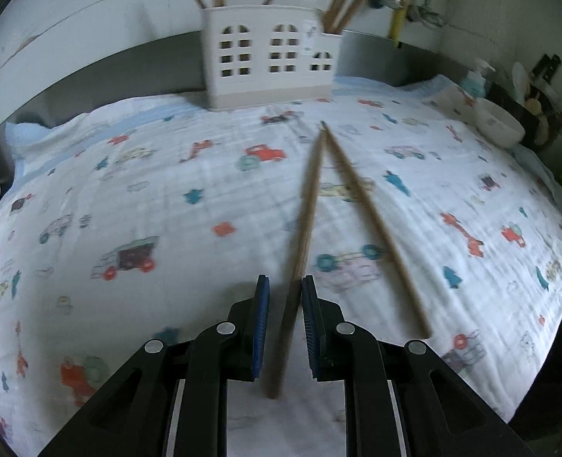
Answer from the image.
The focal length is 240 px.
camera distance: the cloth @ (149, 189) less than pixel (207, 288)?
A: Yes B: No
=> B: No
camera distance: pixel (348, 42) less than pixel (249, 153)?
A: Yes B: No
=> B: No
camera distance: the holder @ (269, 58) less than pixel (362, 324)?
A: No B: Yes
=> A: No
camera distance: pixel (161, 36) less than pixel (459, 344)?
A: No B: Yes
=> A: No
